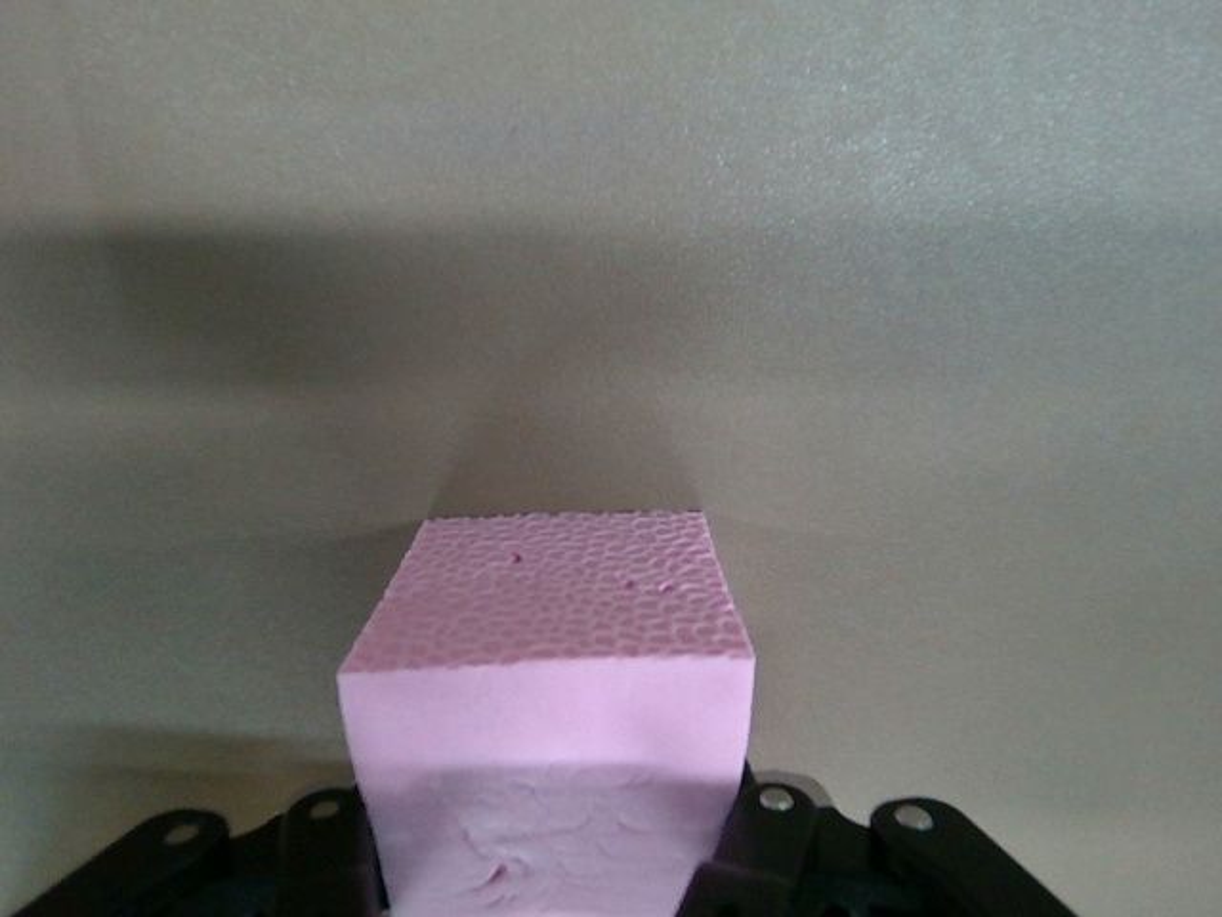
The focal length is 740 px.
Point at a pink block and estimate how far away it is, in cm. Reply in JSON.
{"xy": [548, 673], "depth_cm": 10.1}
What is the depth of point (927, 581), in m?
0.165
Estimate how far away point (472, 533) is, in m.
0.149
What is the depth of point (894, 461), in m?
0.156
